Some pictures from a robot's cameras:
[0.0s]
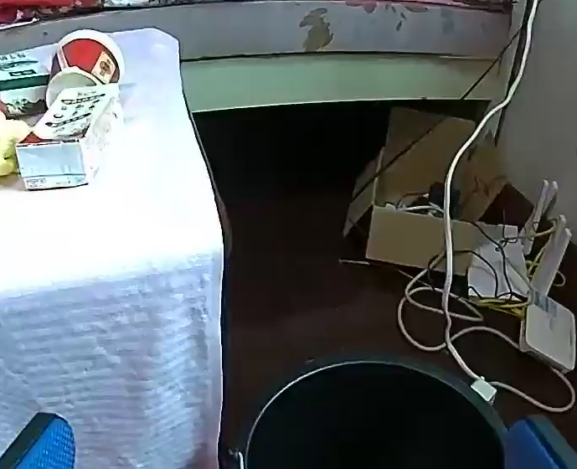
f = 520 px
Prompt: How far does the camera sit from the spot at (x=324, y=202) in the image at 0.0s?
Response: Looks like 1147 mm.

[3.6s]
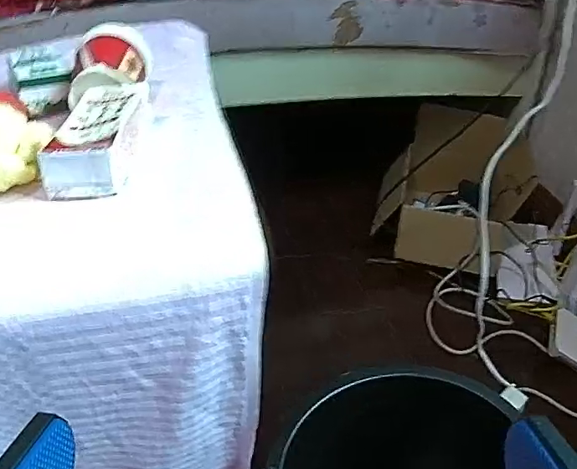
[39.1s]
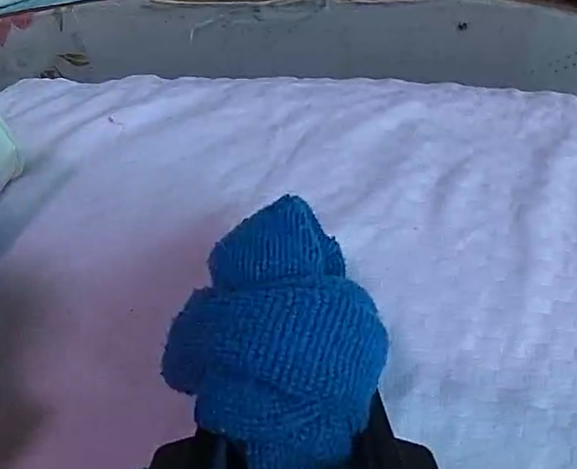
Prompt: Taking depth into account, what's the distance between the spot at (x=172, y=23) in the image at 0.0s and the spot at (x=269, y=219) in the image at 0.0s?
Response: My estimate is 469 mm.

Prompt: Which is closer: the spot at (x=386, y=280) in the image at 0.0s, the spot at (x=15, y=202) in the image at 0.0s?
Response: The spot at (x=15, y=202) in the image at 0.0s is closer.

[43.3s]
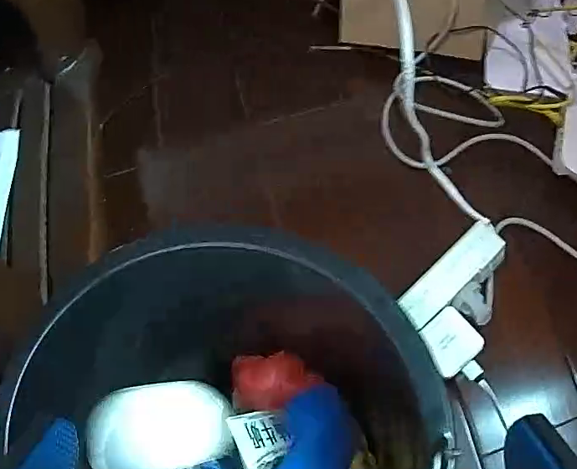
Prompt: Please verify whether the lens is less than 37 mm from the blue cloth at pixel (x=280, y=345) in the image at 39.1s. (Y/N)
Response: N

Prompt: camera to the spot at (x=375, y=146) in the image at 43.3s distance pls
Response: 610 mm or so.

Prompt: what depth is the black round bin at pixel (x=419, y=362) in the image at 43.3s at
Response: About 235 mm.

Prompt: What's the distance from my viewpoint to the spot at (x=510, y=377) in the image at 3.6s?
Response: It's roughly 734 mm from the lens.

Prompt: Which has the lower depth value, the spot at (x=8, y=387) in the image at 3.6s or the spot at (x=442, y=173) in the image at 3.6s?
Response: That would be the spot at (x=8, y=387) in the image at 3.6s.

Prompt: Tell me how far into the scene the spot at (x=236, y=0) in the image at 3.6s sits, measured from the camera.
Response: About 742 mm from the camera.

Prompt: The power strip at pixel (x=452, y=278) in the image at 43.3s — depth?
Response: That's 441 mm.

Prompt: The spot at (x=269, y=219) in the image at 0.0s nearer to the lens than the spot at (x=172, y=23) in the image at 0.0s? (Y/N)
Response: N

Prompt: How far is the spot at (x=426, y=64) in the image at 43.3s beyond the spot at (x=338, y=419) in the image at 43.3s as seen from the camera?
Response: It's 328 mm farther away.

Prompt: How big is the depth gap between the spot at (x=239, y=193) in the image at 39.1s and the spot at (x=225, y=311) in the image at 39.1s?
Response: About 95 mm.

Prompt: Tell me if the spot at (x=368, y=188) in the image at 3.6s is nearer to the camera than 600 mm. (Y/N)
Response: N

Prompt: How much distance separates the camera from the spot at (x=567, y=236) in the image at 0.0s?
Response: It's 798 mm away.

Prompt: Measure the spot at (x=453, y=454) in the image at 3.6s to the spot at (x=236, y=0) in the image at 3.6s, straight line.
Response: I get 697 mm.

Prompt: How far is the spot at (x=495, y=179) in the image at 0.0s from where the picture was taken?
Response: Roughly 916 mm from the viewpoint.

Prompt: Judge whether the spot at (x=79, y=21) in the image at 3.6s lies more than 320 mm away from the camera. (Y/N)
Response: Y

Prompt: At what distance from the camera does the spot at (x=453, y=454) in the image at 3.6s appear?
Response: The depth is 482 mm.

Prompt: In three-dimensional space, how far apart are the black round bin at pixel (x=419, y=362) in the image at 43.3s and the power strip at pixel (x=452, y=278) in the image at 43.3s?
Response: Straight line: 224 mm.

